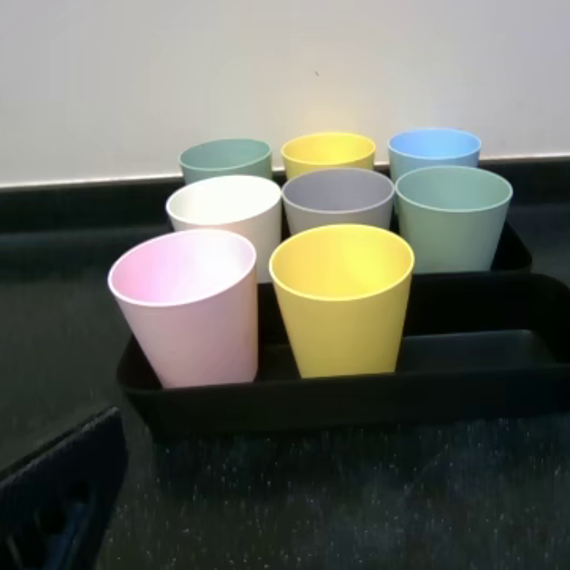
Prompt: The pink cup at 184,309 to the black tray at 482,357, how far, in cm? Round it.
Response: 19 centimeters

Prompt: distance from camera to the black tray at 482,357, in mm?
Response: 330 millimeters

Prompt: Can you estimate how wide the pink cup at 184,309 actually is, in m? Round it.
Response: 0.07 meters

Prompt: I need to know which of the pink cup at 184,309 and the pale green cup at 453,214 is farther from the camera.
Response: the pale green cup

